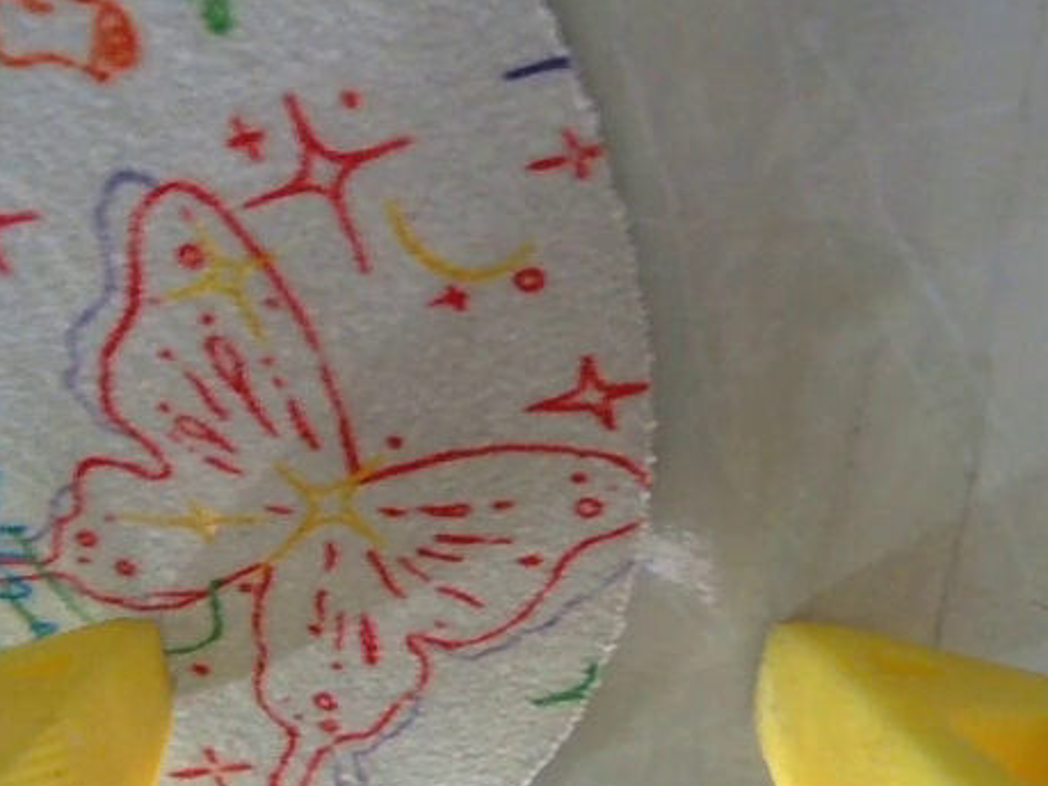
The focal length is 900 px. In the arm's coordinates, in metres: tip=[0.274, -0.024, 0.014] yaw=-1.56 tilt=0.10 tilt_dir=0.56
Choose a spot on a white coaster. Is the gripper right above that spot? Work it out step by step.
White coaster: pixel (197, 348)
Spot straight below the gripper: (464, 667)
Offset right in the image ≈ -0.024 m
Offset up in the image ≈ 0.036 m
Image right, in the arm's axes = (cos(yaw), sin(yaw)) = (cos(-1.56), sin(-1.56)) = (0.011, -1.000)
Image up, in the arm's axes = (-sin(yaw), cos(yaw)) = (1.000, 0.011)
Move = offset right × image right + offset up × image up = -0.024 × (0.011, -1.000) + 0.036 × (1.000, 0.011) = (0.036, 0.024) m
New position = tip + move = (0.274, -0.024) + (0.036, 0.024) = (0.310, 0.000) m
Length of the move = √(0.036² + 0.024²) = 0.043 m
Lined up (within 0.02 m)? 0.043 ≥ 0.02, so no
